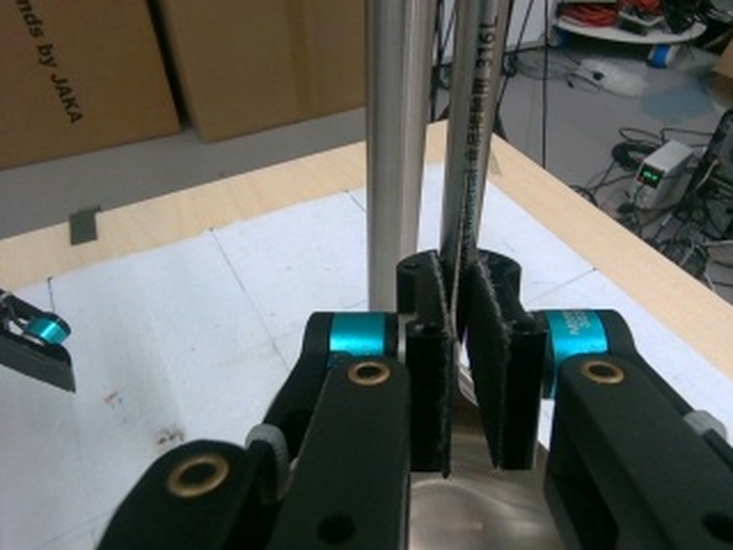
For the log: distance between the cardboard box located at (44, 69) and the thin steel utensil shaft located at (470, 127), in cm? I'd say 182.1cm.
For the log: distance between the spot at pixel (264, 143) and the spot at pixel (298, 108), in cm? I'd say 18.9cm.
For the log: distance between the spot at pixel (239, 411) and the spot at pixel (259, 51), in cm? I'd say 160.9cm.
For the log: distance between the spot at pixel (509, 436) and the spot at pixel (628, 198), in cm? I'd say 171.7cm.
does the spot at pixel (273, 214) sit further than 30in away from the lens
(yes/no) no
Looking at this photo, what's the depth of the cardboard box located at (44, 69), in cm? That's 152.5cm.
